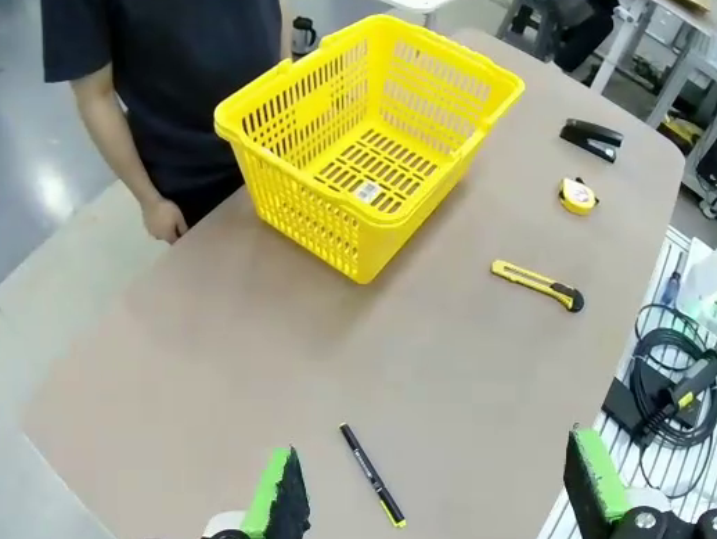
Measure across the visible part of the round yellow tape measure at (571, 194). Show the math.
True size ≈ 6.5 cm
Endpoints: (560, 185), (591, 209)
Size in pixels = √((591 − 560)² + (209 − 185)²) = 39 px
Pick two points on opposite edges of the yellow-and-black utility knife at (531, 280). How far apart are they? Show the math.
True size ≈ 14.5 cm
Endpoints: (493, 262), (583, 305)
Size in pixels = √((583 − 493)² + (305 − 262)²) = 100 px
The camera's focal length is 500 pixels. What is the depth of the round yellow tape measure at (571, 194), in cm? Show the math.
Depth = focal length × true size / size in pixels = 500 × 6.5 / 39 = 83.3 cm
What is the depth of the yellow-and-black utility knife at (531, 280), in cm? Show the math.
Depth = focal length × true size / size in pixels = 500 × 14.5 / 100 = 72.5 cm
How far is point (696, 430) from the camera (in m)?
0.784
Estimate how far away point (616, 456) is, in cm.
74.8
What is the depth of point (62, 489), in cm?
117.9
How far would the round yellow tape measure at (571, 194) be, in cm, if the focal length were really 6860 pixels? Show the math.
Depth = focal length × true size / size in pixels = 6860 × 6.5 / 39 = 1143.3 cm
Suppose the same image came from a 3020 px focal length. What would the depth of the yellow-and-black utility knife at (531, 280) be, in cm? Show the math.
Depth = focal length × true size / size in pixels = 3020 × 14.5 / 100 = 437.9 cm
